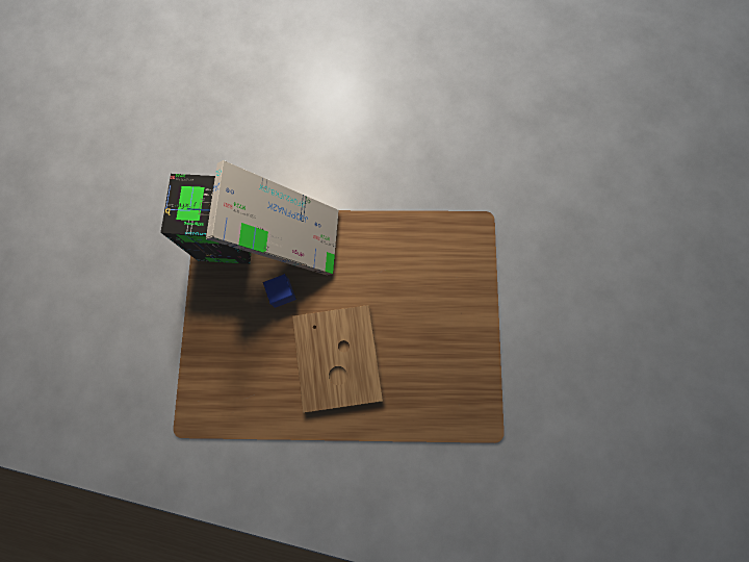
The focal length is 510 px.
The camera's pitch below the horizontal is 77 deg.
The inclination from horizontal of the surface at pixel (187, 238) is 89 deg.
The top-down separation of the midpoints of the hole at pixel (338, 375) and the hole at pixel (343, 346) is 0.041 m.
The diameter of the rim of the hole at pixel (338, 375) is 0.026 m.
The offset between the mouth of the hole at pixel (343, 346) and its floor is 0.007 m.
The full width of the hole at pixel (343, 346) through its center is 0.016 m.
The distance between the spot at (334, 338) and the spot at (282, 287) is 0.101 m.
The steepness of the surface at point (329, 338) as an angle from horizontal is 0 deg.
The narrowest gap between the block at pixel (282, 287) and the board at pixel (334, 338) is 0.022 m.
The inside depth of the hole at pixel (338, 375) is 0.005 m.
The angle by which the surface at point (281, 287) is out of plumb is 90 deg.
